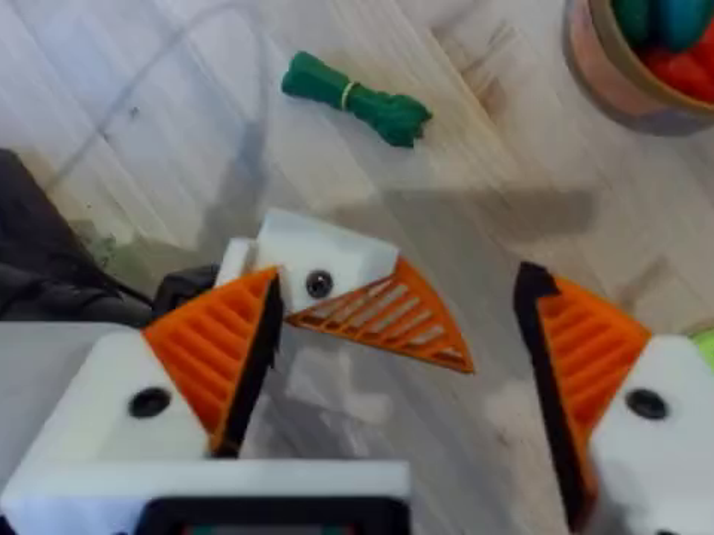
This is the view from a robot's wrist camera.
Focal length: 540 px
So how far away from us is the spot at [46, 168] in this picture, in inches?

Around 15.7 in.

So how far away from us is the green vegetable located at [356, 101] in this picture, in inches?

Around 13.7 in.

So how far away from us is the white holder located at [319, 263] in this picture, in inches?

Around 8.1 in.

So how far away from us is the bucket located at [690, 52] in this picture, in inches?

Around 11.6 in.

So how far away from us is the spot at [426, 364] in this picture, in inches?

Around 15.3 in.

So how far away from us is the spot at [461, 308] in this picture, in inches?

Around 15.0 in.

